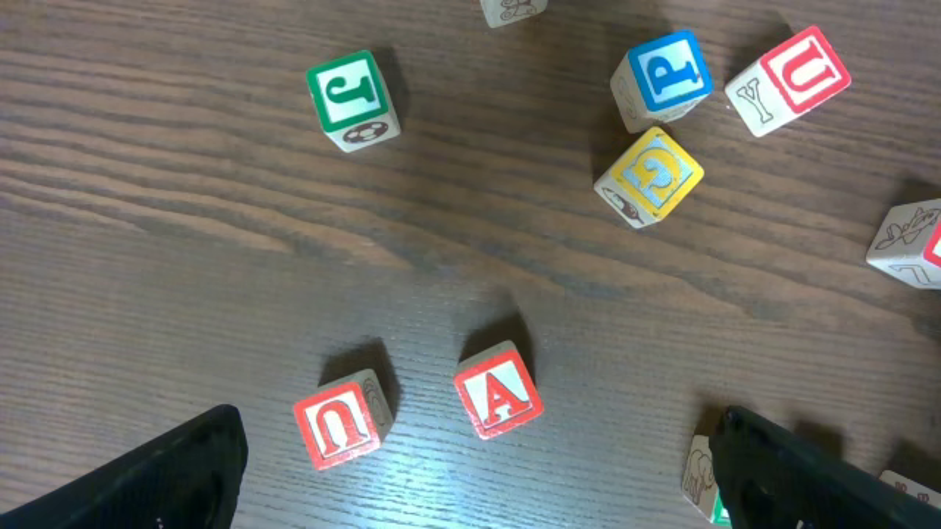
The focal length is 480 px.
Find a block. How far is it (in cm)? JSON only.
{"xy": [799, 74], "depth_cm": 20.1}
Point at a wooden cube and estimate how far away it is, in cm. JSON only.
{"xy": [344, 416], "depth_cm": 19.9}
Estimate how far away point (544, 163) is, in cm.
23.2
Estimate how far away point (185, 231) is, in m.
0.234
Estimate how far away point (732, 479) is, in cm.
8.5
